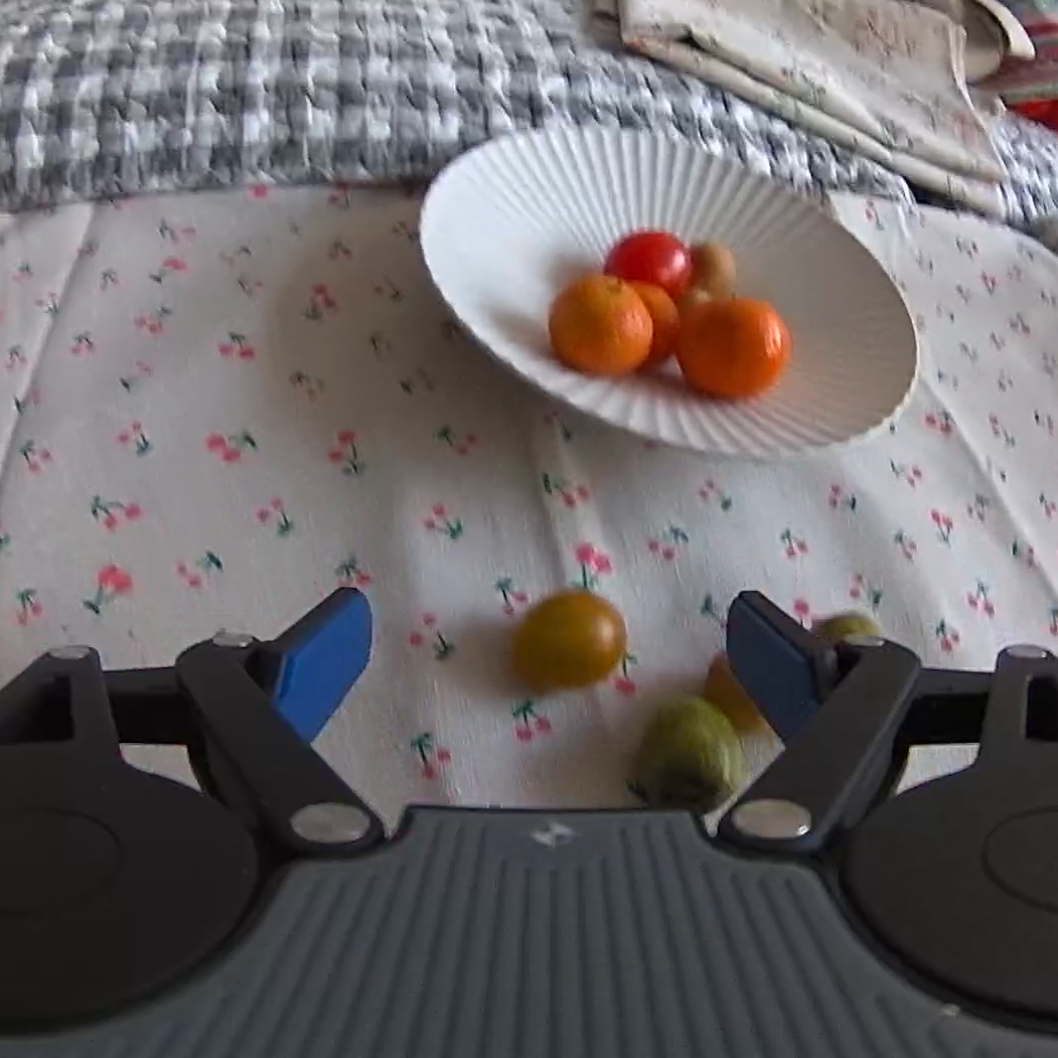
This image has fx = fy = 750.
Estimate the distance between the camera and the red tomato near (651,256).
=> 31.0cm.
How far back from the lens is the grey checked quilt near (165,51)?
=> 32.2cm.
How do the orange-green tomato near (573,632) and the white ribbed bowl near (522,214) compare, which is closer to the camera?
=> The orange-green tomato.
Is the orange-green tomato near (573,632) more than 5cm in width? (yes/no)
=> No.
